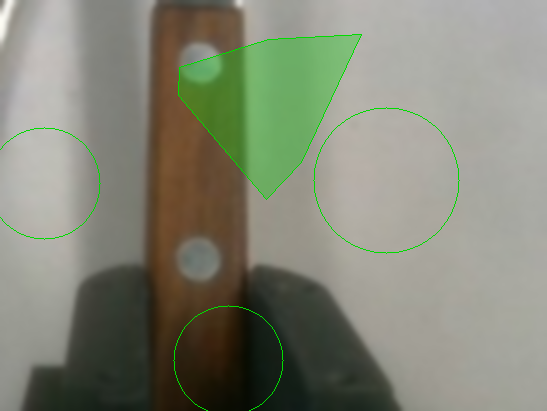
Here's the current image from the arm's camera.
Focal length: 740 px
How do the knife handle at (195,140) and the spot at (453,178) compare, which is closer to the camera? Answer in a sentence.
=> Looking at the knife handle at (195,140) and the spot at (453,178), the camera sits closer to the knife handle at (195,140).
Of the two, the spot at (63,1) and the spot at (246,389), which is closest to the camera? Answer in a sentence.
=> When the spot at (63,1) and the spot at (246,389) are compared by distance to the camera, the closer is the spot at (246,389).
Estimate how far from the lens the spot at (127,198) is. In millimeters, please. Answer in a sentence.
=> The range from the camera to the spot at (127,198) is 142 mm.
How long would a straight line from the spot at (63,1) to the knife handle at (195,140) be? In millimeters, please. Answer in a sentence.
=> Measured point to point, the spot at (63,1) and the knife handle at (195,140) are 78 mm apart.
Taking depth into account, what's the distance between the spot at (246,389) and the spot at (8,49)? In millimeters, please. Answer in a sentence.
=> The distance separating the spot at (246,389) and the spot at (8,49) is roughly 95 mm.
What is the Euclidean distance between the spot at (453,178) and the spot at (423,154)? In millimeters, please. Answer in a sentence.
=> The vector from the spot at (453,178) to the spot at (423,154) has a length of 8 mm.
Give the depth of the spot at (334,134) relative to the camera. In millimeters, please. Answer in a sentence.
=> The spot at (334,134) sits 155 mm from the camera.
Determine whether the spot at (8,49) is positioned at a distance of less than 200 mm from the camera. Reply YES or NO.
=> YES
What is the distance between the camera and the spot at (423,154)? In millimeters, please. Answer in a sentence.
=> Seen from the camera, the spot at (423,154) lies at a depth of 157 mm.
